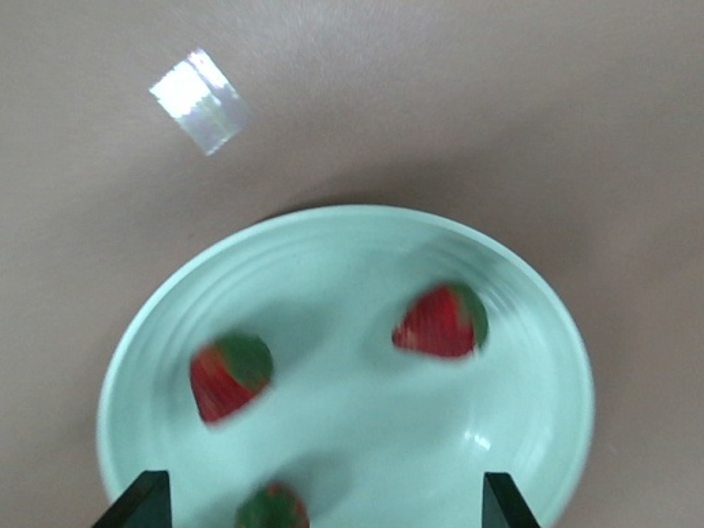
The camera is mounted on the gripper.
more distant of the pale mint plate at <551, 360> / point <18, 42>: The pale mint plate at <551, 360>
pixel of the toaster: No toaster in view
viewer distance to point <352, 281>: 215 mm
